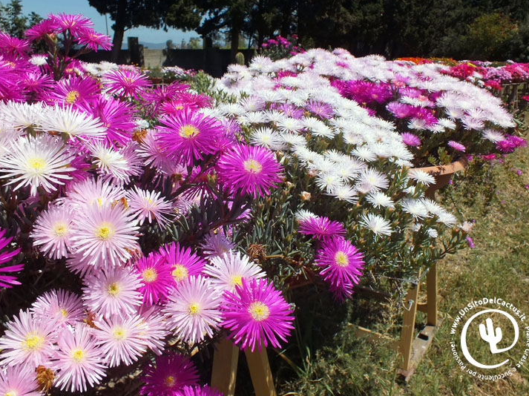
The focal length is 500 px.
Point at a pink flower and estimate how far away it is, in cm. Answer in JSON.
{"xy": [257, 314], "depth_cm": 38.4}
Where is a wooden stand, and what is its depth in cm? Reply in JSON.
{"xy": [408, 336], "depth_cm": 83.1}
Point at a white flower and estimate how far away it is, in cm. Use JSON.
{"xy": [36, 163], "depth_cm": 36.9}
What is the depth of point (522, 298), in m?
1.112
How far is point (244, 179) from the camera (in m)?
0.420
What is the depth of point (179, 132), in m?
0.416
